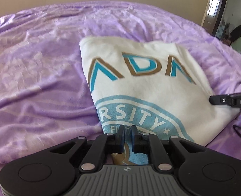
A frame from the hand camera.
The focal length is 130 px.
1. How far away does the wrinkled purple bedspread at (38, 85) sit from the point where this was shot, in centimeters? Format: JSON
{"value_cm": 20.1}
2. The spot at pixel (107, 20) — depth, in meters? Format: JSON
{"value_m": 0.474}
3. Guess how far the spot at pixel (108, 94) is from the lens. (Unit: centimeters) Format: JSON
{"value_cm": 19.0}
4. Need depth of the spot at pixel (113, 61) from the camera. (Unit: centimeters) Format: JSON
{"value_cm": 23.8}
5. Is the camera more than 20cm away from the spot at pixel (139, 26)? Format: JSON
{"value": true}
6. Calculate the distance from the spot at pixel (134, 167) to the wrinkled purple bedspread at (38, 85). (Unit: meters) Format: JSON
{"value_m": 0.216}
